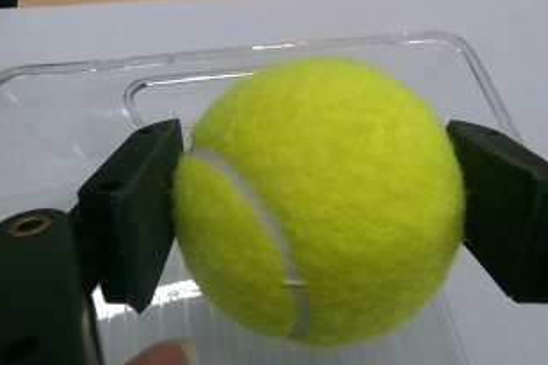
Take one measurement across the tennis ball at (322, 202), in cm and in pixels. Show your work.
Real span ≈ 6.7 cm
Opposite edges: (175, 202), (463, 202)
Span in the image = 463 − 175 = 288 px
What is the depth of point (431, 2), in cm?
26.0
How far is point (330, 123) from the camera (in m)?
0.078
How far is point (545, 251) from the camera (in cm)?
7.9
